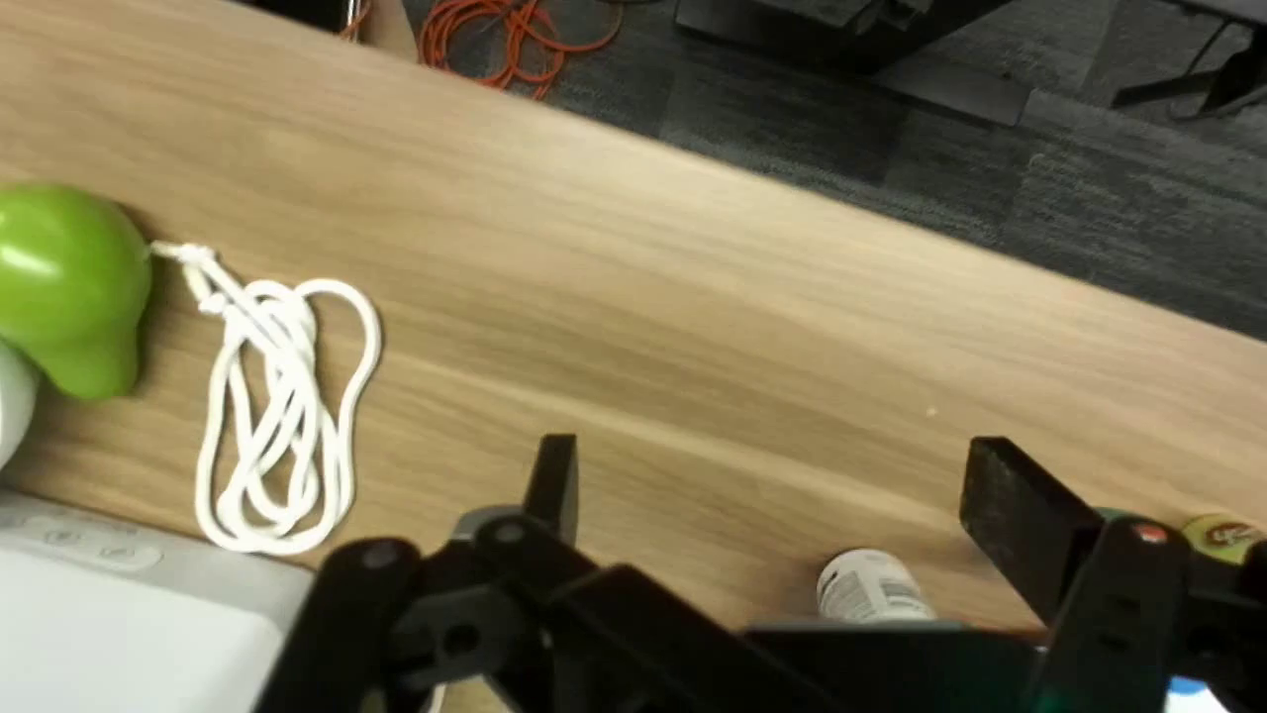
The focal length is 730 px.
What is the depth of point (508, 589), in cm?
10.4
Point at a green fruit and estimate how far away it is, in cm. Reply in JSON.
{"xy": [72, 244], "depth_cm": 28.4}
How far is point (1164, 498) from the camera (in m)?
0.335
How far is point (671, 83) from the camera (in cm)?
131.4
